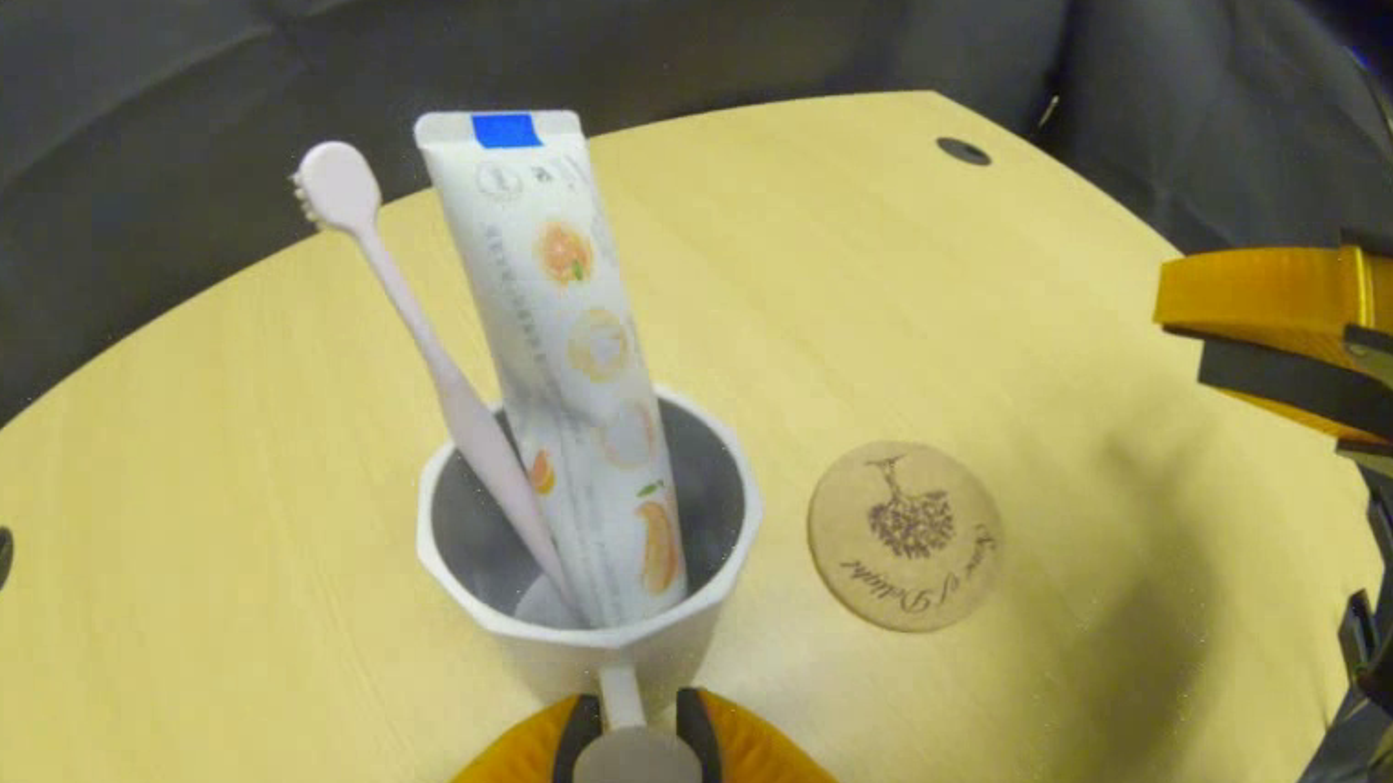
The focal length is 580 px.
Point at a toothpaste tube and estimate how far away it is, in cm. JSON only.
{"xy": [501, 154], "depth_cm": 11.0}
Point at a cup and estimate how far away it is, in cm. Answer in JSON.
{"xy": [730, 503], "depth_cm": 16.5}
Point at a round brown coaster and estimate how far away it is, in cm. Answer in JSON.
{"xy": [900, 512], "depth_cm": 24.8}
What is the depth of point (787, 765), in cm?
10.0
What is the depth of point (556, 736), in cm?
11.7
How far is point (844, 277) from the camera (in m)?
0.327
